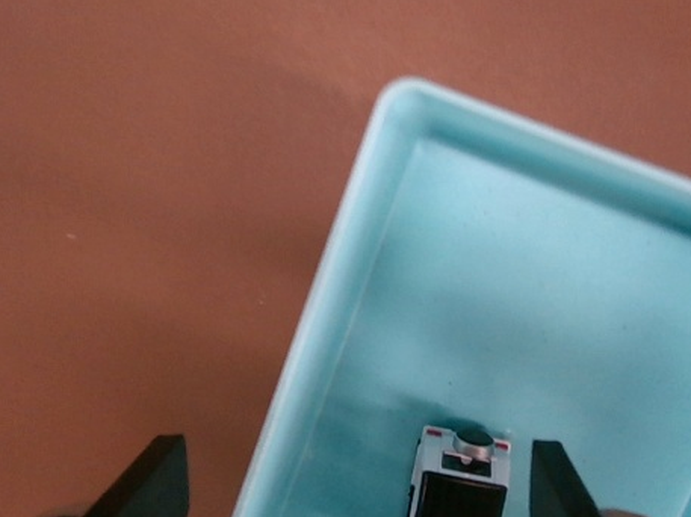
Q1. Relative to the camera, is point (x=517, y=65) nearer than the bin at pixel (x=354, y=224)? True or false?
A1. false

